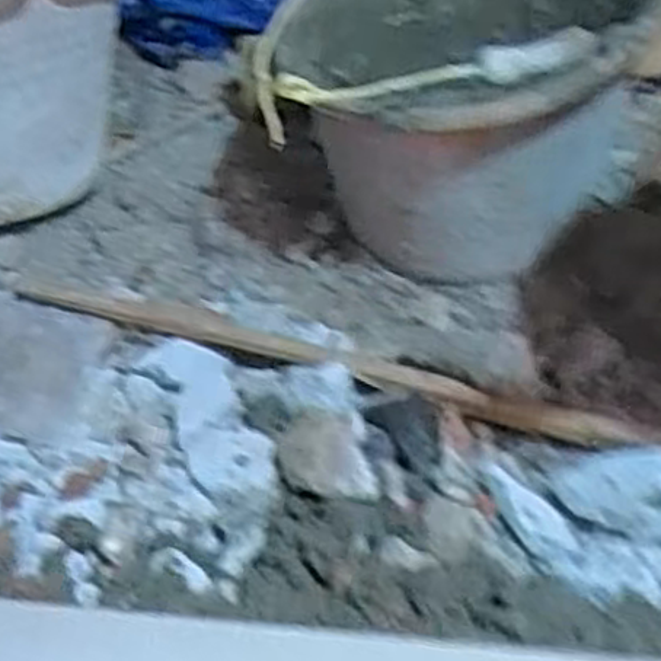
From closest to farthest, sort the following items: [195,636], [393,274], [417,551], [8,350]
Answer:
1. [195,636]
2. [417,551]
3. [8,350]
4. [393,274]

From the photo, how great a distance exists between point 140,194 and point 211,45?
0.875ft

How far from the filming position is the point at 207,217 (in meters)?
0.902

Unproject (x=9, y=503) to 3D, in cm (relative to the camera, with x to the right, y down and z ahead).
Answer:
(-20.5, 11.0, 63.4)

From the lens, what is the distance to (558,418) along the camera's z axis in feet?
2.208

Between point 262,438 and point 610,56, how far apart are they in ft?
1.069

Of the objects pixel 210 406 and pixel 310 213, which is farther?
pixel 310 213

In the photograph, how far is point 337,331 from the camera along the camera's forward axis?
778 mm

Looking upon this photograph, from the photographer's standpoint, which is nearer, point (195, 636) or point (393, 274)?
point (195, 636)

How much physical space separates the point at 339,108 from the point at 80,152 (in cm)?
29.7

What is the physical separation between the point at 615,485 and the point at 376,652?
20.5cm

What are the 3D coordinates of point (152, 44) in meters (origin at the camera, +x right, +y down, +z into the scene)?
(-0.204, -0.327, 1.144)

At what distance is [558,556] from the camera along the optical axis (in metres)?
0.599

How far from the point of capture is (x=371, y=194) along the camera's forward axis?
0.765 meters

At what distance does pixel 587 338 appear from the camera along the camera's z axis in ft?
2.487

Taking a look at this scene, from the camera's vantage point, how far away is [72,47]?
821 millimetres

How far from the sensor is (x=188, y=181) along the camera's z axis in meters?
0.946

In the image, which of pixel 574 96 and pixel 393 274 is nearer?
pixel 574 96

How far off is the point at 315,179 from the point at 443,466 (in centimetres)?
35.8

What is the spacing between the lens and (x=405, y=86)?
630 millimetres

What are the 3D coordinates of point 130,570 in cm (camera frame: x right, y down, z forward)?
(-11.4, 13.6, 57.3)

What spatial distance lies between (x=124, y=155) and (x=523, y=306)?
43.0 cm

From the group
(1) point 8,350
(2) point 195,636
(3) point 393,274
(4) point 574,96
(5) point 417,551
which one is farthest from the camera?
(3) point 393,274
